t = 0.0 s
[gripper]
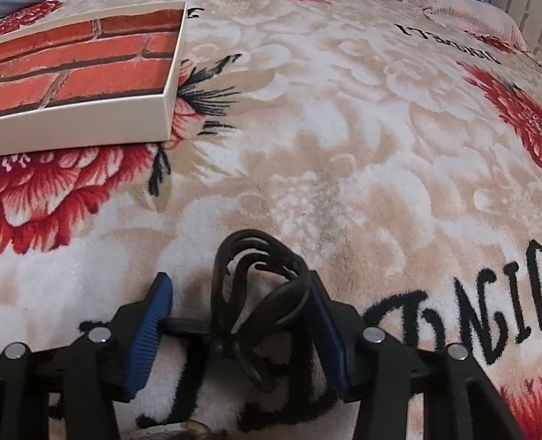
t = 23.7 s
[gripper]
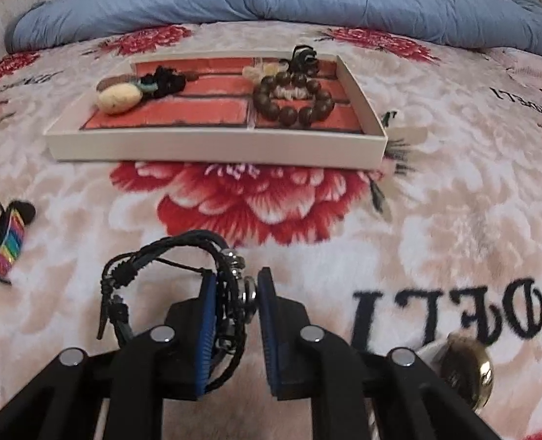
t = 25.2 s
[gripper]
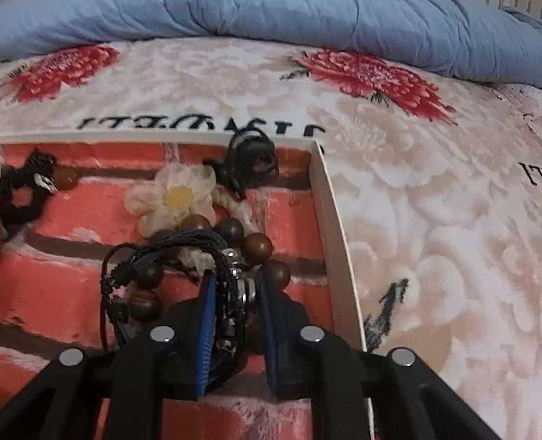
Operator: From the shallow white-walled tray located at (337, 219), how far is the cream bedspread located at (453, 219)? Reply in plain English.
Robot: A string stretched from the shallow white-walled tray located at (337, 219) to the cream bedspread located at (453, 219) would measure 133 millimeters.
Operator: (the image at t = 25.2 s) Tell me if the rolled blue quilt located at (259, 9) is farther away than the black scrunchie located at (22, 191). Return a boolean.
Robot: true
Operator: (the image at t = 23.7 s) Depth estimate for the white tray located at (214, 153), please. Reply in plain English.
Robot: The camera sees the white tray located at (214, 153) at a depth of 252 millimeters.
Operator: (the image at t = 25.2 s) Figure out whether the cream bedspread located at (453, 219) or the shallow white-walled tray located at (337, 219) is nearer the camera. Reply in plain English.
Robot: The shallow white-walled tray located at (337, 219) and the cream bedspread located at (453, 219) differ in depth, and the closer of them is the shallow white-walled tray.
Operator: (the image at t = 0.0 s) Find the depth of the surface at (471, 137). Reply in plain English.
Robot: The surface at (471, 137) appears at a camera distance of 222 millimeters.
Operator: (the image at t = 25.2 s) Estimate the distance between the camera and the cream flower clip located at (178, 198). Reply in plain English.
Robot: The estimated depth of the cream flower clip located at (178, 198) from the camera is 194 millimeters.
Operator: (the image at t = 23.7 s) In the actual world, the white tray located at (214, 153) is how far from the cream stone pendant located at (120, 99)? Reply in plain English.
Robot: The vector from the white tray located at (214, 153) to the cream stone pendant located at (120, 99) has a length of 151 millimeters.
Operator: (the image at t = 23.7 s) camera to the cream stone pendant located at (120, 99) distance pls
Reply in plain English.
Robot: Measured from the camera, the cream stone pendant located at (120, 99) is 293 millimeters away.
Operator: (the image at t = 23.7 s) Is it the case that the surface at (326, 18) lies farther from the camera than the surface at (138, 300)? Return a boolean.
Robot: true
